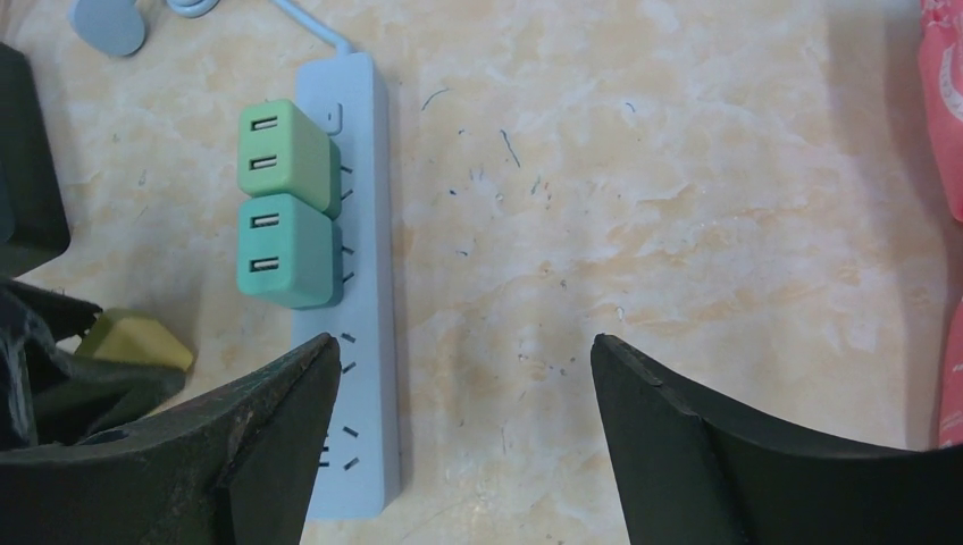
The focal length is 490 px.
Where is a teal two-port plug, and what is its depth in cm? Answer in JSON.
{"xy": [289, 237], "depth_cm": 19.1}
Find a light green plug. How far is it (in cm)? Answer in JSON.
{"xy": [289, 156], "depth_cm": 19.9}
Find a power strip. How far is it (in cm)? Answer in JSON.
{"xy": [338, 85], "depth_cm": 25.6}
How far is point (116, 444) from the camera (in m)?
0.068
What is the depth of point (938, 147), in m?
0.199
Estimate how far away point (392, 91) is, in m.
0.283
